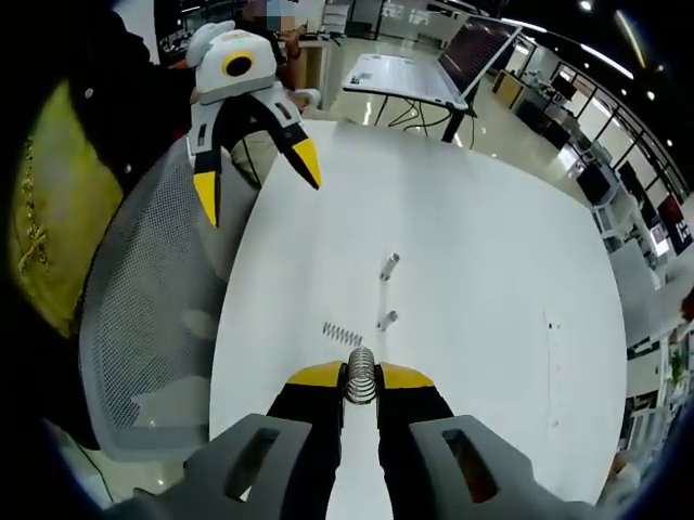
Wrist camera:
distance from camera to the spot at pixel [459, 413]: 10 in.
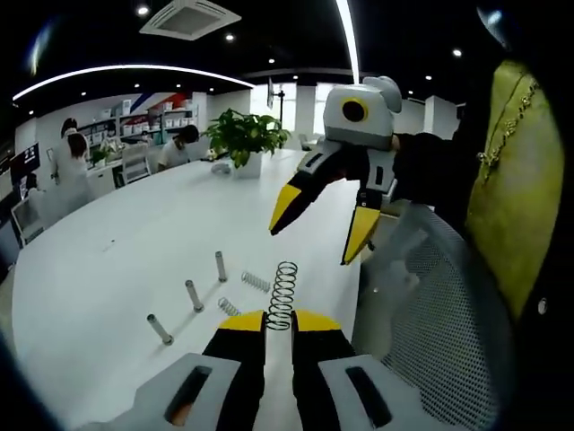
distance from camera to the spot at pixel [156, 251]: 14 in.
